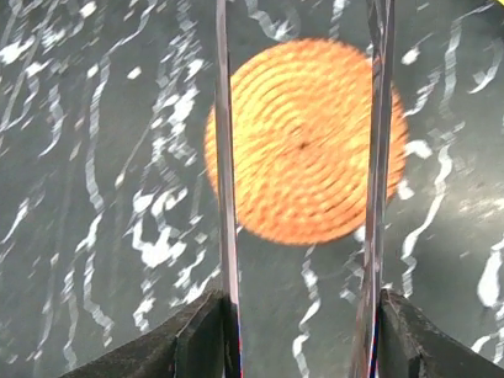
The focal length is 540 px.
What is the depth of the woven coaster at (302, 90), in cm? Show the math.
Actual span ~ 10.7 cm
Opposite edges: (301, 40), (301, 244)
Span in pixels = 244 - 40 = 204 px
Distance = focal length * actual span / span in pixels = 540 * 10.7 / 204 = 28.3 cm
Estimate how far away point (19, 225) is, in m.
0.318
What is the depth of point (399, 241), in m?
0.277
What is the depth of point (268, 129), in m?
0.283
